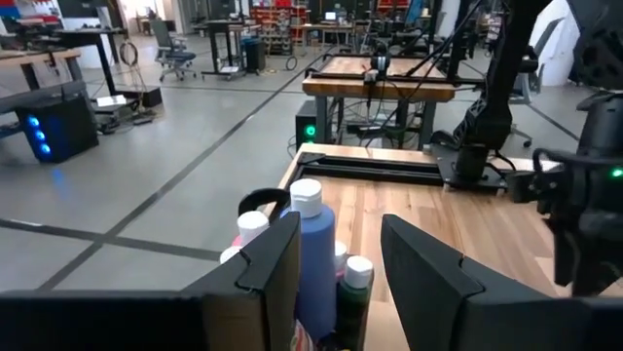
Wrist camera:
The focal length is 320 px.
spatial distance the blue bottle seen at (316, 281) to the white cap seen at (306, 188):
9 cm.
